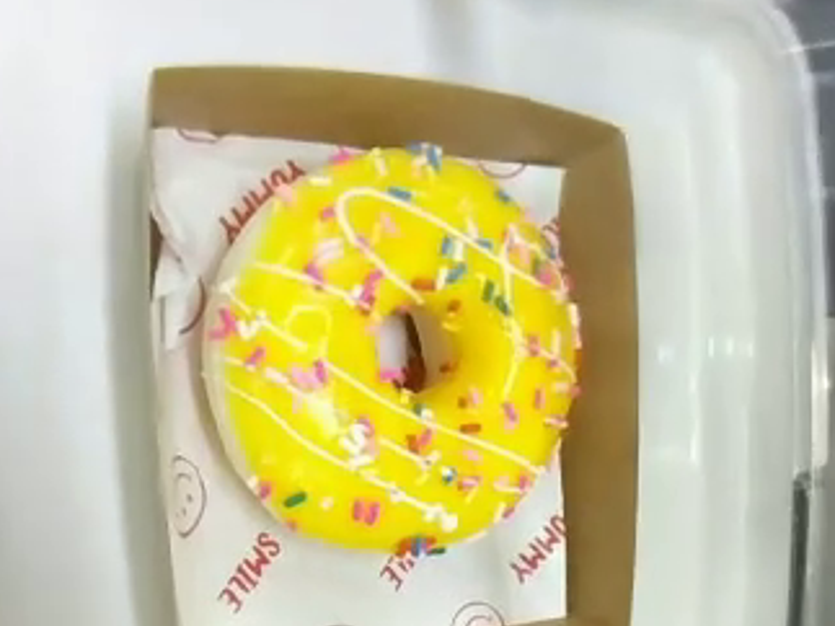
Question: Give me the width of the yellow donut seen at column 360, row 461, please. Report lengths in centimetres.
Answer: 8.9

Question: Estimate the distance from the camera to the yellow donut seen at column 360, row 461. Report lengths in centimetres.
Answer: 19.3

